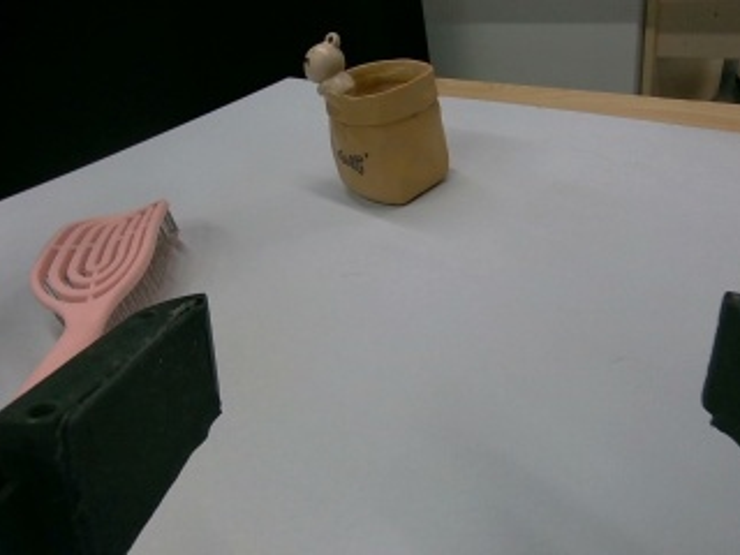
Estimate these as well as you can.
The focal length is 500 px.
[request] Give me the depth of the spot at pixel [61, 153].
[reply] About 114.8 centimeters
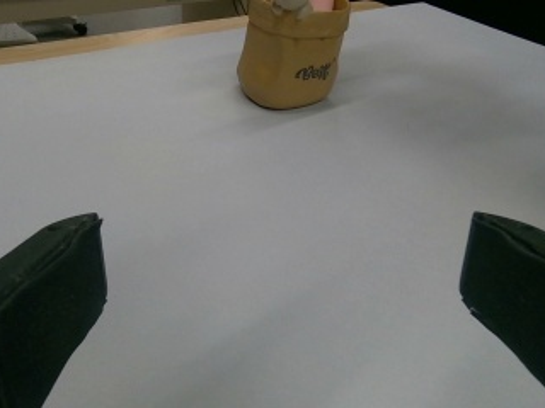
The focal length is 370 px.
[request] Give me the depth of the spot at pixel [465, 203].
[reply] About 25.2 centimeters
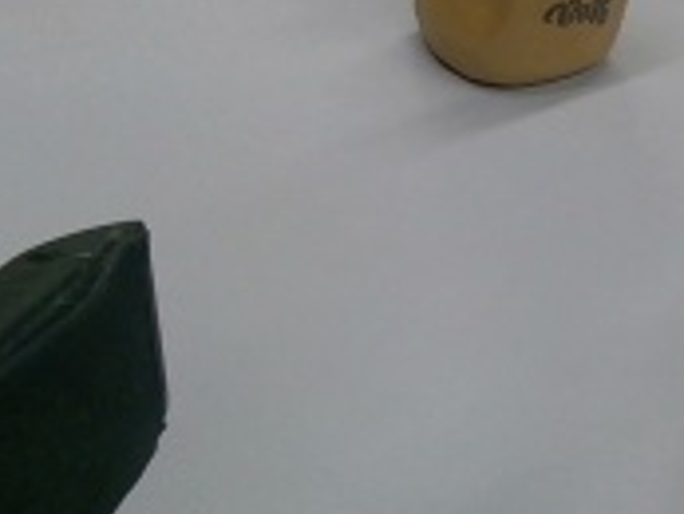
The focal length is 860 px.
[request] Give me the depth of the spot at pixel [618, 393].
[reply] About 21.6 centimeters
